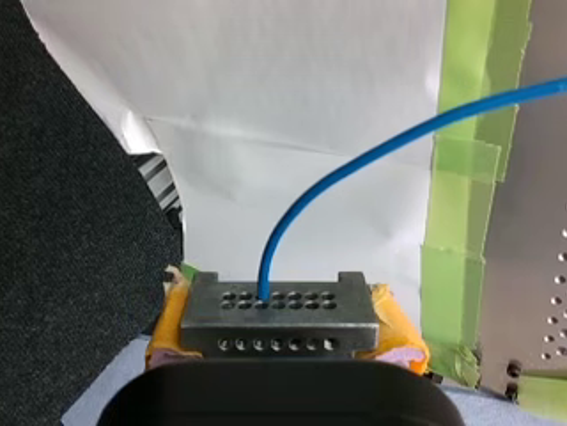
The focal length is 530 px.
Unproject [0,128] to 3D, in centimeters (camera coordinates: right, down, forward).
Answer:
(-23.2, -6.9, 43.6)

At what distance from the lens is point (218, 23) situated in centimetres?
37.6

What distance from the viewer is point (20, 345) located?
0.435m

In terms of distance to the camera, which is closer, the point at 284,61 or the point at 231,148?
the point at 284,61

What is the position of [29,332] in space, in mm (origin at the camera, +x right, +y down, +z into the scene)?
(-213, 100, 440)

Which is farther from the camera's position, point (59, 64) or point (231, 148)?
point (59, 64)

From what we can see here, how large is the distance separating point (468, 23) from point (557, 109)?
0.066m

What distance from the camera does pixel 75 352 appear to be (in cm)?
47.9

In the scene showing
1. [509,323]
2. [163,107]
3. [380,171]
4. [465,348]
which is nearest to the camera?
[380,171]

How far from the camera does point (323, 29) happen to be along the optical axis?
0.333m

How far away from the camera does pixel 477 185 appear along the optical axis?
0.343m

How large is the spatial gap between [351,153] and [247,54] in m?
0.101

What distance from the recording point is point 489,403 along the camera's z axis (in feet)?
1.504

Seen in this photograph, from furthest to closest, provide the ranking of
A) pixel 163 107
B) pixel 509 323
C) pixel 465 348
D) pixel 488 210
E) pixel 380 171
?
1. pixel 163 107
2. pixel 465 348
3. pixel 509 323
4. pixel 380 171
5. pixel 488 210

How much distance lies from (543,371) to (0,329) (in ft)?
1.405

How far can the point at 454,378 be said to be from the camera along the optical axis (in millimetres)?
467

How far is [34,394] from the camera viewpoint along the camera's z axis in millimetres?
453

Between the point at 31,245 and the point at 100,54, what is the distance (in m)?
0.172

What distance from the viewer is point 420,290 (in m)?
0.425

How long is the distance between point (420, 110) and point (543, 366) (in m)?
0.228

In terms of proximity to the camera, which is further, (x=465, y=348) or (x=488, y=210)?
(x=465, y=348)

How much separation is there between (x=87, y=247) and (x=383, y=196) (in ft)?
0.886

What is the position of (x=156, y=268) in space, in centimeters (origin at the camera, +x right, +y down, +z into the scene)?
(-13.2, 5.8, 54.9)
